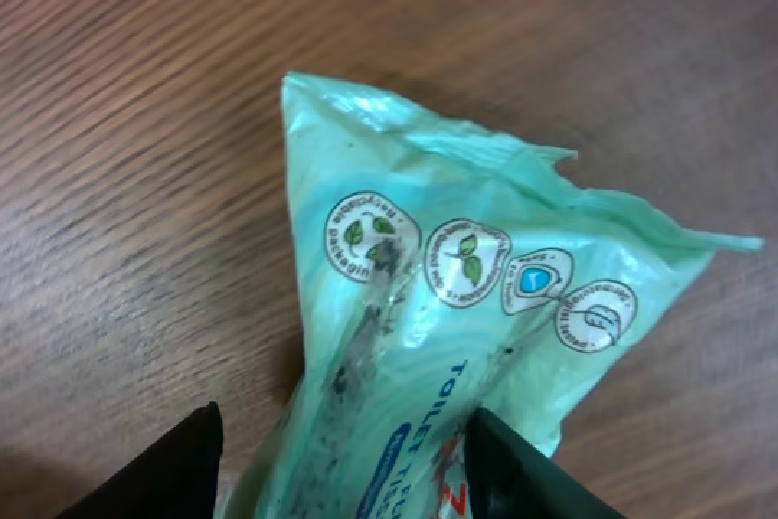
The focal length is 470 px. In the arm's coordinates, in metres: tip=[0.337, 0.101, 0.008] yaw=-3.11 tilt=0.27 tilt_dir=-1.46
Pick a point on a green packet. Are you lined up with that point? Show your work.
Green packet: at (489, 274)
Going straight down, the gripper lands at: (341, 429)
Offset right in the picture ~ 0.026 m
Offset up in the picture ~ 0.034 m
Picture right, in the arm's axes = (cos(yaw), sin(yaw)) = (cos(-3.11), sin(-3.11)) = (-1.000, -0.032)
Picture up, in the arm's axes = (-sin(yaw), cos(yaw)) = (0.032, -1.000)
Move = offset right * picture right + offset up * picture up = 0.026 * (-1.000, -0.032) + 0.034 * (0.032, -1.000) = (-0.025, -0.035) m
New position = tip + move = (0.337, 0.101) + (-0.025, -0.035) = (0.312, 0.066) m
Length of the move = sqrt((-0.025)**2 + (-0.035)**2) = 0.043 m
Lined up (within 0.02 m)? 0.043 >= 0.02, so no
